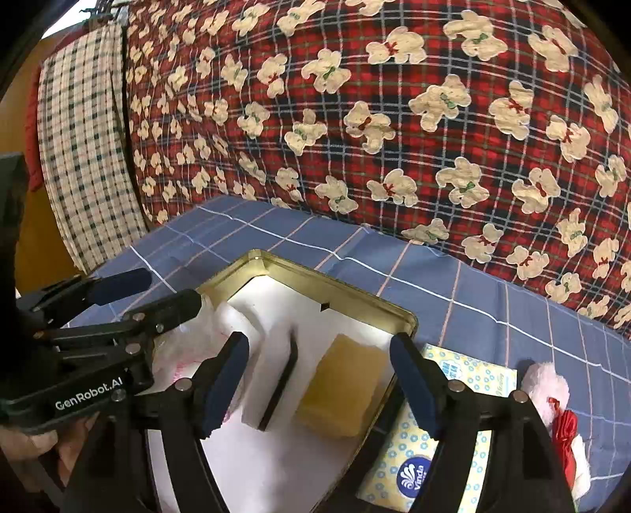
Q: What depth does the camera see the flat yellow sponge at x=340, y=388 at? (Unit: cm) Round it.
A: 14 cm
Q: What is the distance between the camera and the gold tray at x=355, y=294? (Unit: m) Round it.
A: 0.23 m
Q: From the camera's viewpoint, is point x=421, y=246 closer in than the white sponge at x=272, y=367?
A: No
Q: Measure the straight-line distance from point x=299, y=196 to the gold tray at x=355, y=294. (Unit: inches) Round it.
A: 10 in
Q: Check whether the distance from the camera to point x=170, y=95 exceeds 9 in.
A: Yes
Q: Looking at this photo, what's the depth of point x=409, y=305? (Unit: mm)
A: 275 mm
